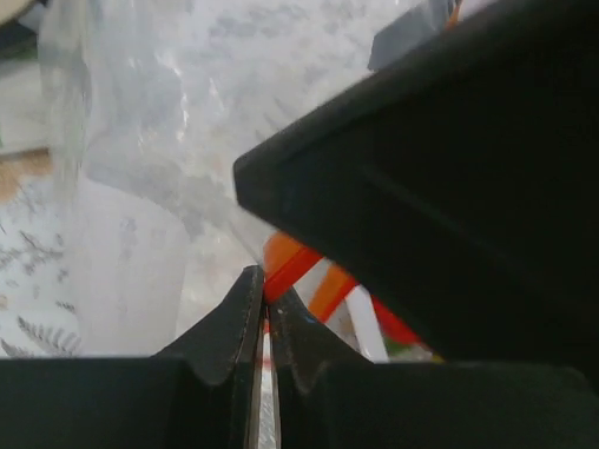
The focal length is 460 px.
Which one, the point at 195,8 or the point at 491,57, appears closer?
the point at 491,57

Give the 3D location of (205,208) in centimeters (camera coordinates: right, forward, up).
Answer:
(-8.2, 39.7, 1.4)

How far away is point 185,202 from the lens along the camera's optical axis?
392 mm

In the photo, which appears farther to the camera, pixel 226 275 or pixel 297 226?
pixel 226 275

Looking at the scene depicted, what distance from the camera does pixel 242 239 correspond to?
0.40m

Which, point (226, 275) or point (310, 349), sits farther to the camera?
point (226, 275)

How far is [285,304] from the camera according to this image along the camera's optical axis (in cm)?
11.0

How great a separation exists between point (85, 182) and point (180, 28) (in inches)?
6.51

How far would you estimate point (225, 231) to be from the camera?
0.40 m

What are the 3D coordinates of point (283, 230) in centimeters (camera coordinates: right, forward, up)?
(-0.3, 8.3, -0.1)

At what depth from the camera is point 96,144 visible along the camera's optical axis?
364 mm

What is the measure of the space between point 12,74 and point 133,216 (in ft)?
0.49

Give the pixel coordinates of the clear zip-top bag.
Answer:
(169, 100)

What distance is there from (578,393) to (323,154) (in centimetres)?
4.4

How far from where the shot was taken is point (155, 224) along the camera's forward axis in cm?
37.8

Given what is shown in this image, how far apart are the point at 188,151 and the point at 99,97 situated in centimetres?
8.4

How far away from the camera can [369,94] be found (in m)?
0.06

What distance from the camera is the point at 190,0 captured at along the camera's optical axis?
0.42 meters
